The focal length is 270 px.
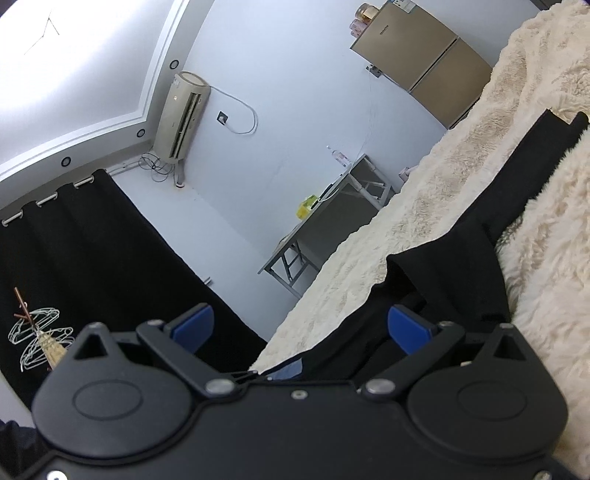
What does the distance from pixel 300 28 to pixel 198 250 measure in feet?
6.458

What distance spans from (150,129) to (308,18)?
170.6 centimetres

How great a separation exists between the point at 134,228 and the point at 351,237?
64.64 inches

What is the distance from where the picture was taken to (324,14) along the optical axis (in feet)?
4.361

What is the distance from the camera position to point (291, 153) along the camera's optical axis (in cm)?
197.8

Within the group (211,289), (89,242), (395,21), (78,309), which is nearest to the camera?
(395,21)

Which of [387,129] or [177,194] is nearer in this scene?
[387,129]

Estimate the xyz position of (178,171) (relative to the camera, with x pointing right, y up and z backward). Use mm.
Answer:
(-1219, 723, -2483)

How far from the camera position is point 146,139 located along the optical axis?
7.168 ft

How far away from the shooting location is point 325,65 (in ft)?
5.021

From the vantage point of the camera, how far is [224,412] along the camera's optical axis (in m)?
0.050

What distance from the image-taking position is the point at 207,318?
11.2cm

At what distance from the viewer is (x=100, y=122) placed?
165.7 centimetres

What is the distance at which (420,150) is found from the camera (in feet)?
5.039

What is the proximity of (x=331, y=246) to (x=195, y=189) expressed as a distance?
1517 mm

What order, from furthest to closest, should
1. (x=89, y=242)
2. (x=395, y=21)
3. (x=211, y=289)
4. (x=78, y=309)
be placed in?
(x=211, y=289)
(x=89, y=242)
(x=78, y=309)
(x=395, y=21)

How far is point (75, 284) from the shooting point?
1.340m

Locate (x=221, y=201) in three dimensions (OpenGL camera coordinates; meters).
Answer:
(-0.763, 0.408, -2.556)

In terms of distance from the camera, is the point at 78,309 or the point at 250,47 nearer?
the point at 78,309

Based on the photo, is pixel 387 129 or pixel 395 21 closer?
pixel 395 21

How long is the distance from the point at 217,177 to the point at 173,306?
1.269m

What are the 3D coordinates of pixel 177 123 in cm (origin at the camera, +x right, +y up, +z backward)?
(-105.2, 103.0, -202.1)

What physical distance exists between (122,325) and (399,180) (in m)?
2.031
